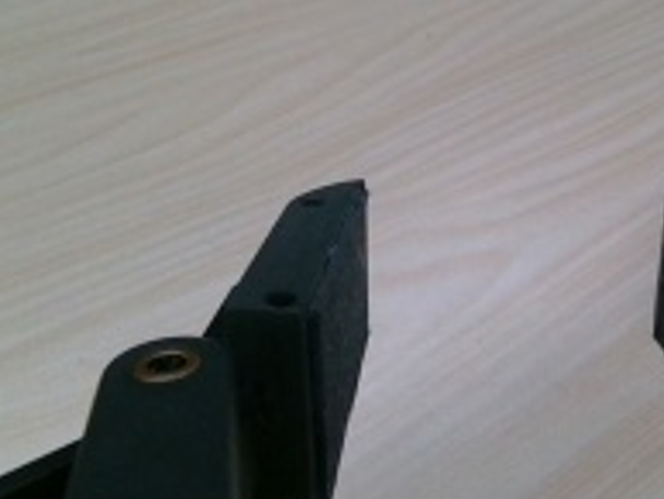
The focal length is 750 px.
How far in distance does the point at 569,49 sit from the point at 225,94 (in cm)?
16.2

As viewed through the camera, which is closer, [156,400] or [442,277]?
[156,400]

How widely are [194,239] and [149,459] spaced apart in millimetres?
220

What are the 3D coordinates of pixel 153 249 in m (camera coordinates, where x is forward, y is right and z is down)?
(0.279, -0.061, 0.000)

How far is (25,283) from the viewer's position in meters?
0.27

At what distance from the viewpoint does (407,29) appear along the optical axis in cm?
35.7

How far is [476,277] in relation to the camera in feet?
0.87

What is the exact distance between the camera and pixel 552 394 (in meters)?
0.24

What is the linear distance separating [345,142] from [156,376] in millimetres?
241

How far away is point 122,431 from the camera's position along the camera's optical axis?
0.07 meters

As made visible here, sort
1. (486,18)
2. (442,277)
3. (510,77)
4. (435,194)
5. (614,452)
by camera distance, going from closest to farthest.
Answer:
(614,452) < (442,277) < (435,194) < (510,77) < (486,18)

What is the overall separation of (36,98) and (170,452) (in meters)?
0.29

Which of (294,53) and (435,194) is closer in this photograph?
(435,194)

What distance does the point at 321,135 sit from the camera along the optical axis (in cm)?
31.3

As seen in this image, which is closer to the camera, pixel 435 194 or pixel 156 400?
pixel 156 400

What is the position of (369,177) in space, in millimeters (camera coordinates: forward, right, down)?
(298, 16, -29)

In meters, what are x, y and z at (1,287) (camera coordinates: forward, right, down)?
(0.271, -0.107, 0.013)

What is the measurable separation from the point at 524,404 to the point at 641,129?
0.489 feet

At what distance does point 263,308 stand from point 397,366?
17.0 centimetres

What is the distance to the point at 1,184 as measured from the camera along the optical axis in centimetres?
30.0

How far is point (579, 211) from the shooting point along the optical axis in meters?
0.28

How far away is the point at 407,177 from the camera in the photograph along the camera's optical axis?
0.30 meters

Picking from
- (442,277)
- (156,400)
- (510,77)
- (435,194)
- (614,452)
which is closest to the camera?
(156,400)
